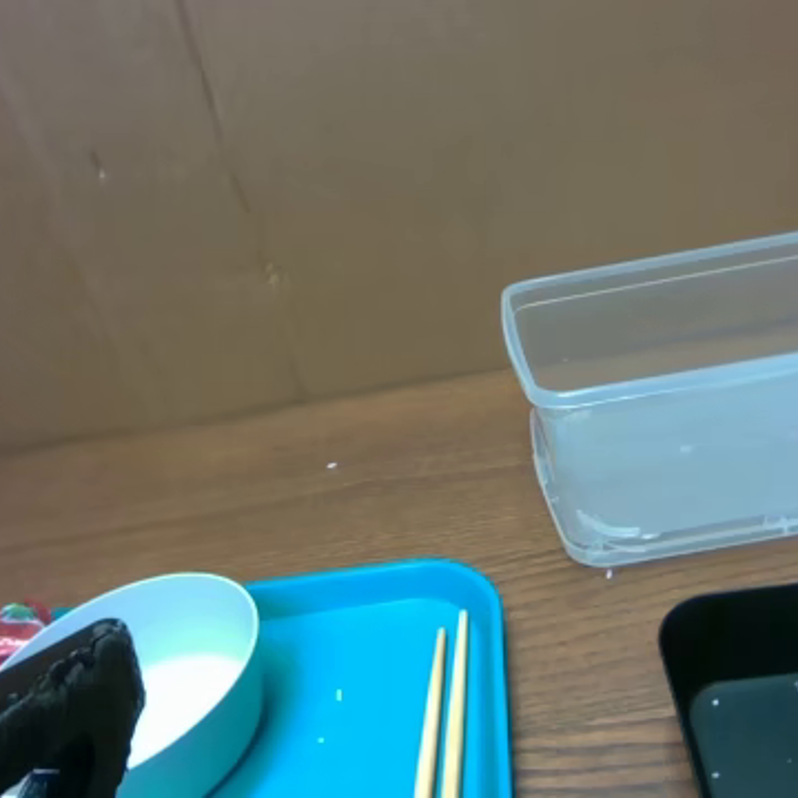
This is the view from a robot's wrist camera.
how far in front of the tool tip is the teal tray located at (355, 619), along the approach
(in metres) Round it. 0.22m
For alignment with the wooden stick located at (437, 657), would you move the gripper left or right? left
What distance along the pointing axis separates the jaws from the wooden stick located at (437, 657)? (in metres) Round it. 0.18m
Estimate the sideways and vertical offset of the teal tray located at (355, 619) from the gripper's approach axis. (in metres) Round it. left by 0.07m / down by 0.19m
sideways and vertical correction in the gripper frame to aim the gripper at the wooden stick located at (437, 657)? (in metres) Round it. left by 0.02m / down by 0.18m
